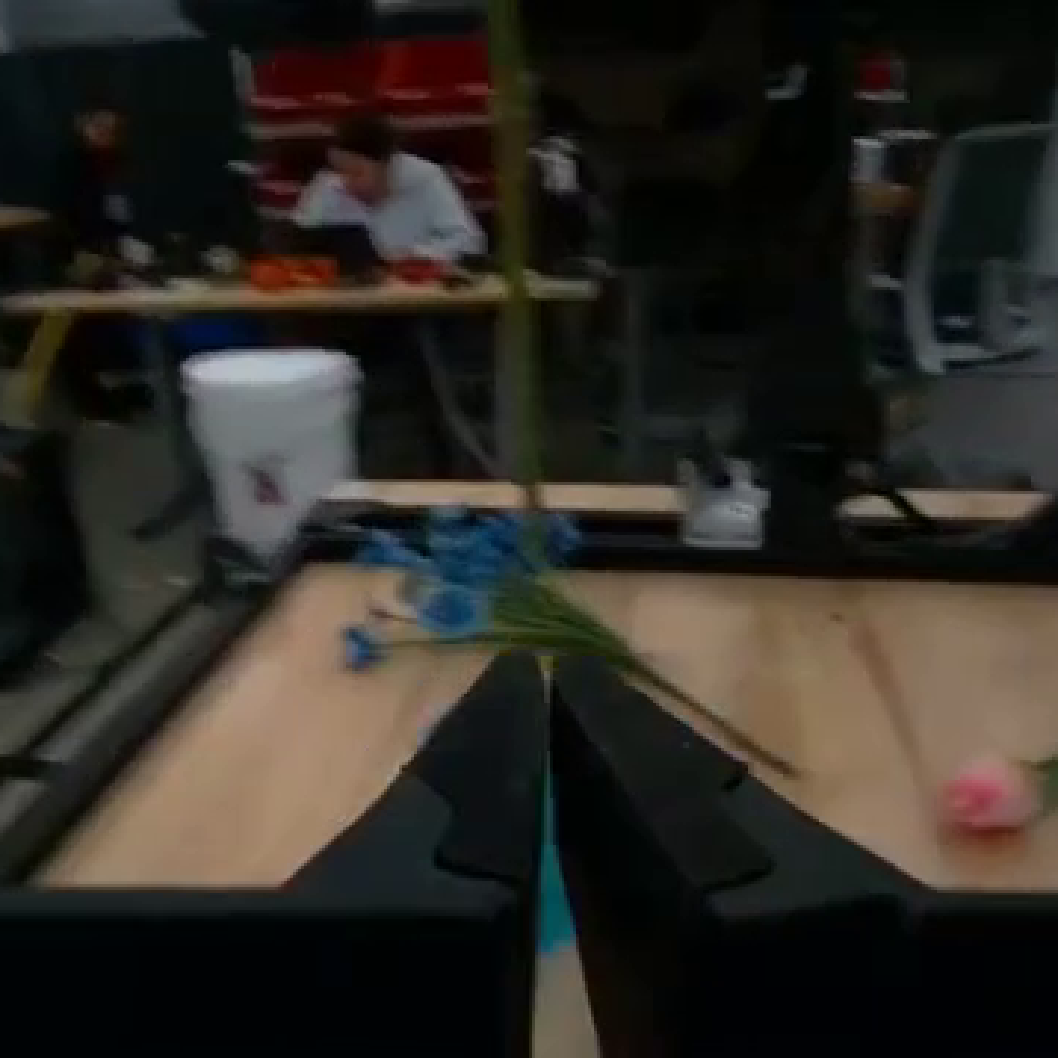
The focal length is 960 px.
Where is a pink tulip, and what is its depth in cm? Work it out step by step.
Location: (991, 793)
Endpoints: (944, 794), (1038, 794)
Size in pixels = 1038 - 944 = 94 px
Real size ≈ 3.7 cm
Distance = focal length × real size / size in pixels = 960 × 3.7 / 94 = 37.8 cm
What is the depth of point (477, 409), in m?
3.215
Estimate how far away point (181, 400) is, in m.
3.165
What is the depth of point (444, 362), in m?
3.136
